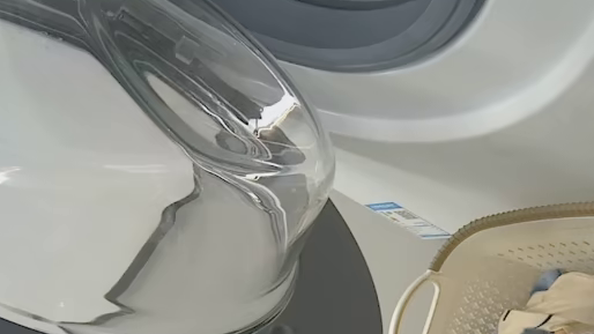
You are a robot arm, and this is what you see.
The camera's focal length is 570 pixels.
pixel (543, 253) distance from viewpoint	49.2 cm.
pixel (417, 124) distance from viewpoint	49.6 cm.
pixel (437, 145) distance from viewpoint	49.5 cm.
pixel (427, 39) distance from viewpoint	39.9 cm.
